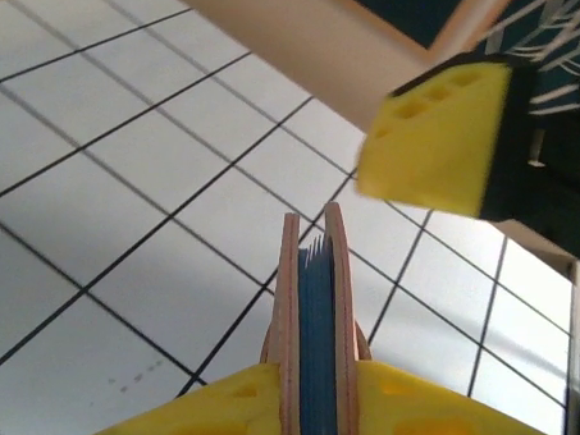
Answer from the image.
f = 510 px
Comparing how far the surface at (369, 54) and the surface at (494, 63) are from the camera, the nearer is the surface at (494, 63).
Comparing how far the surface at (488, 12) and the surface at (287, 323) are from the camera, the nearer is the surface at (287, 323).
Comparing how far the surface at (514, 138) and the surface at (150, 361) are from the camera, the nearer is the surface at (514, 138).
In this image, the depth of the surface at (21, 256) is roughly 359 millimetres.
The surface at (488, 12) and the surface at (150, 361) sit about 506 millimetres from each other.
